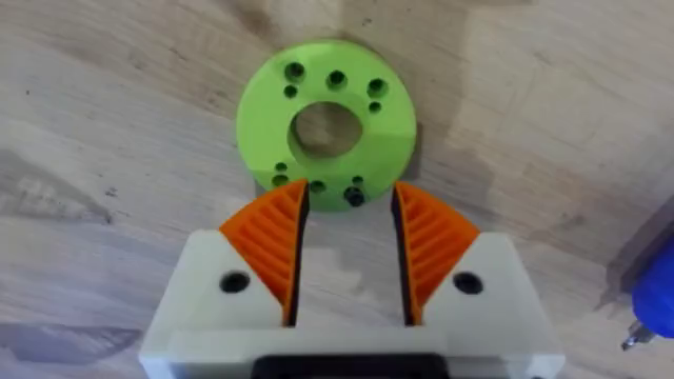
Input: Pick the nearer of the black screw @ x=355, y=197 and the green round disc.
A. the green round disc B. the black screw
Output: A
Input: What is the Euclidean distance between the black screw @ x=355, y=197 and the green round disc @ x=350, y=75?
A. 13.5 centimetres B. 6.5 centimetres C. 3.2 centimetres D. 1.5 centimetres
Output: B
